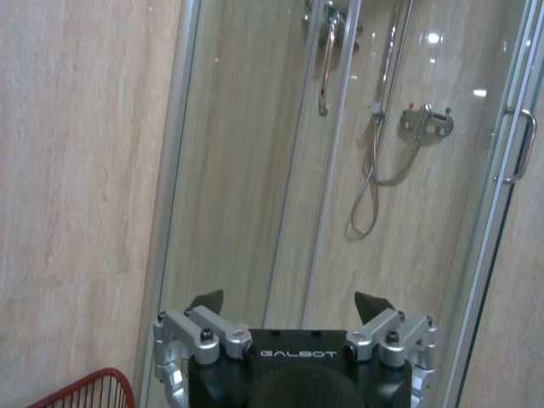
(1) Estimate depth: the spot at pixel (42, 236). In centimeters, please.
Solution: 55.8 cm.
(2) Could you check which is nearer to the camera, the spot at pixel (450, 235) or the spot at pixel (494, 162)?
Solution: The spot at pixel (494, 162).
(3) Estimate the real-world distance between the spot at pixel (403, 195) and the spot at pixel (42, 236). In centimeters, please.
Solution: 112.9 cm.
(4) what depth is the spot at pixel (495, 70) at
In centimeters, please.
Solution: 91.9 cm.
